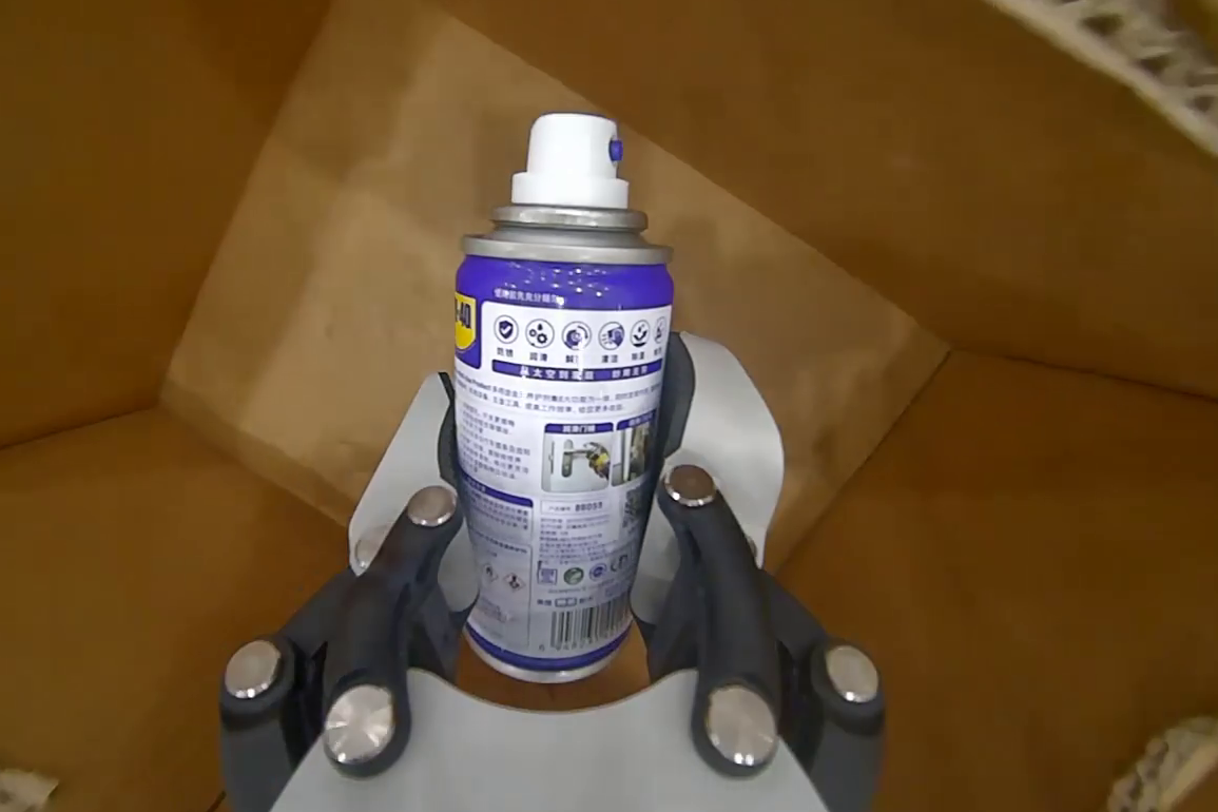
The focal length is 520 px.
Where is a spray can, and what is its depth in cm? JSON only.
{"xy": [558, 347], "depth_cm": 9.2}
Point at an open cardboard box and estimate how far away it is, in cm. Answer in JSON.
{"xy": [72, 115], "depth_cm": 14.1}
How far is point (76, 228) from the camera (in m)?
0.163
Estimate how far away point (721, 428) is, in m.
0.094
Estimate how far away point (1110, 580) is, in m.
0.113
